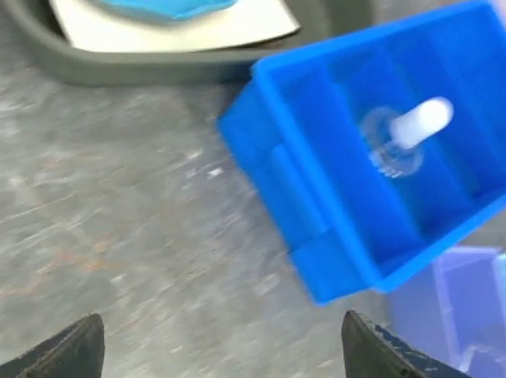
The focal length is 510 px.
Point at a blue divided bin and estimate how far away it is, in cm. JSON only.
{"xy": [379, 227], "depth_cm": 46.0}
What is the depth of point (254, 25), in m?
0.45
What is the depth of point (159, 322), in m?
0.38
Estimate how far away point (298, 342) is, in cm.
43.0
